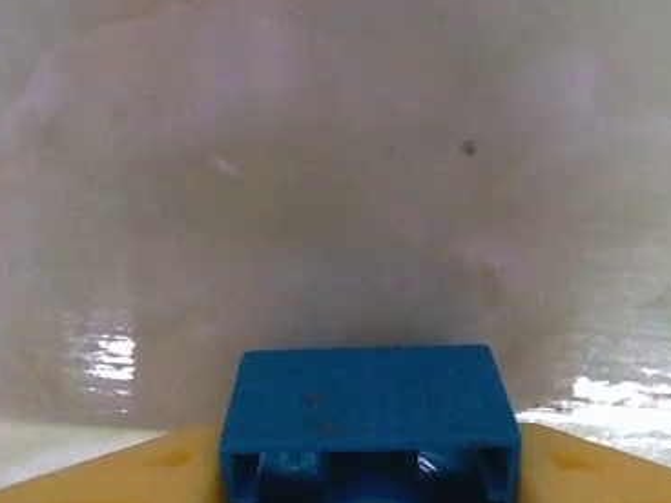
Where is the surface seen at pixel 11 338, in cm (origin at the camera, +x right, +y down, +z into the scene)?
(-4.3, 1.1, 9.9)

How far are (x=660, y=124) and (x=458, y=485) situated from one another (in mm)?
50

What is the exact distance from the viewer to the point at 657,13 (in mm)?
80

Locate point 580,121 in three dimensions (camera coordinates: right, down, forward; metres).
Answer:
(0.030, -0.016, 0.086)

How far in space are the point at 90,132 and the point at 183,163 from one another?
0.038 feet

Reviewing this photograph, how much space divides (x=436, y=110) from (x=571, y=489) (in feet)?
0.14

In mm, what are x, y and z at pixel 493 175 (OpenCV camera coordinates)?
(20, -10, 89)

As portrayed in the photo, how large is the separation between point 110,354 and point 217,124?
3.6cm

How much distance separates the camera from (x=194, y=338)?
9.8cm

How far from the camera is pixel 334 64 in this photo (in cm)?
8.4

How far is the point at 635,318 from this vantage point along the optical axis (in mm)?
96

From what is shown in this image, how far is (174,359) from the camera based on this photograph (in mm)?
100

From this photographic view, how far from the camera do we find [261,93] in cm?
8.5

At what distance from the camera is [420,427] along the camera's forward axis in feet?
0.26

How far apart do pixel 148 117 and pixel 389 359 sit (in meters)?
0.04

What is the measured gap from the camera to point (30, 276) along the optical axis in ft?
0.31

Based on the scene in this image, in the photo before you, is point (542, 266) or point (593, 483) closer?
point (593, 483)

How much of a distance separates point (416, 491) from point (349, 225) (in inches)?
1.27

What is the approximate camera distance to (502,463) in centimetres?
7.8
